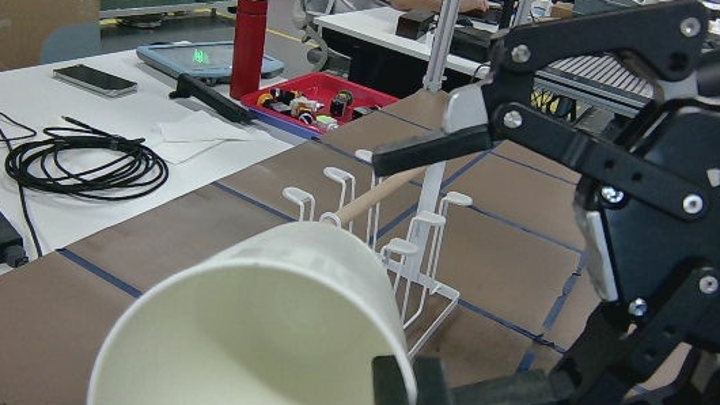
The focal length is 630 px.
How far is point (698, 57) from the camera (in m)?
0.186
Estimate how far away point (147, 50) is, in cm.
145.6
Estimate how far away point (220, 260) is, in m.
0.165
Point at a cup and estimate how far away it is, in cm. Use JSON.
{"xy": [243, 354], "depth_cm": 21.2}
